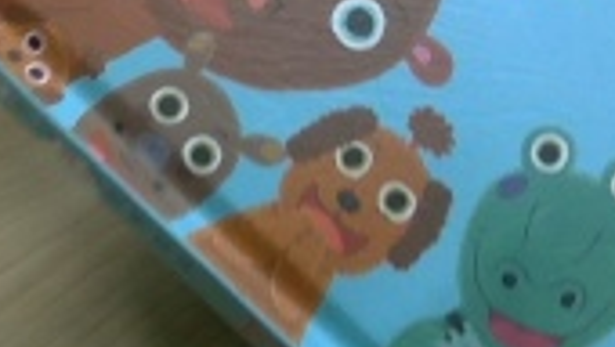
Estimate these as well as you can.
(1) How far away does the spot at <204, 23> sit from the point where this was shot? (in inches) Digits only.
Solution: 5.6
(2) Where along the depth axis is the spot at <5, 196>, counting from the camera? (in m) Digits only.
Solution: 0.207
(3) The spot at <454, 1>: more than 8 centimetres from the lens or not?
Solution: yes
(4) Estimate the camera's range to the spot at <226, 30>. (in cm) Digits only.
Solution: 14.0
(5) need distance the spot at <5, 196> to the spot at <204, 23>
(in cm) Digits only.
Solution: 9.6
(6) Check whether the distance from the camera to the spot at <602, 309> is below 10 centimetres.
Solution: no
